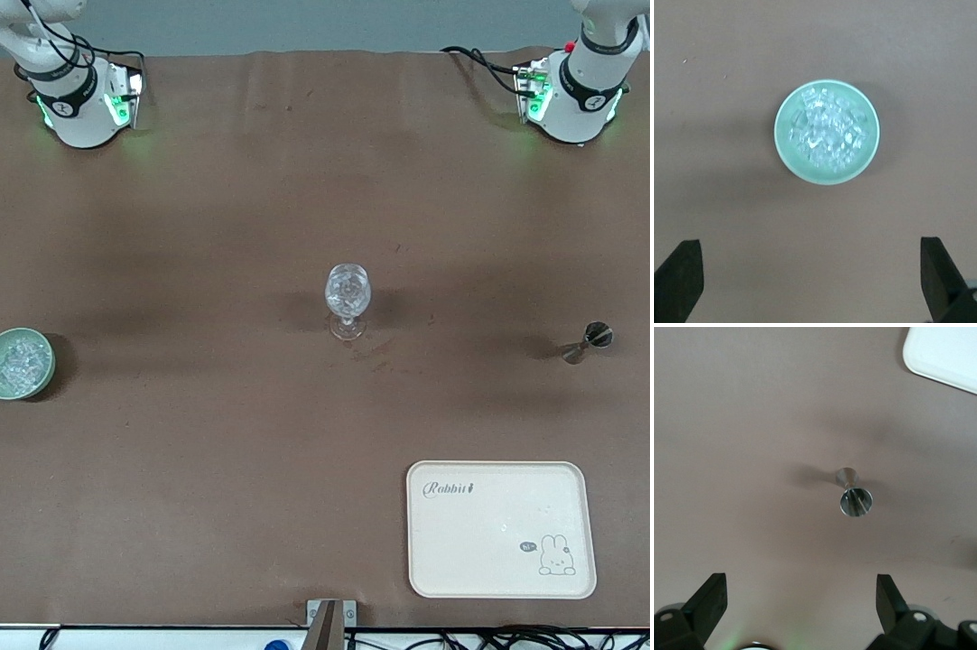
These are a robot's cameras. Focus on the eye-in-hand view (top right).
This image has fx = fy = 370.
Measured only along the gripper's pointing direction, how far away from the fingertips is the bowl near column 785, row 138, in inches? 12.7 inches
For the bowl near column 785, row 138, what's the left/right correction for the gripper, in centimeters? left 5.2 centimeters
